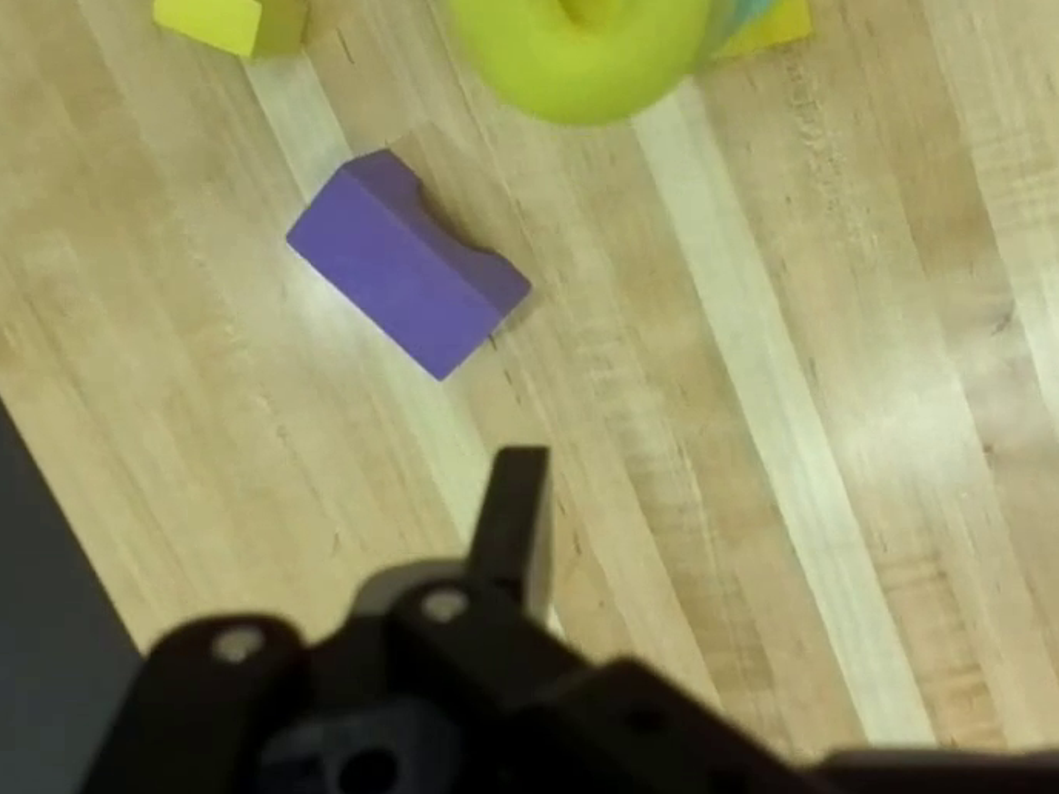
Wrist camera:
| the curved notch estimated length (cm) | 8 |
| the curved notch depth value (cm) | 39 |
| the curved notch width (cm) | 4 |
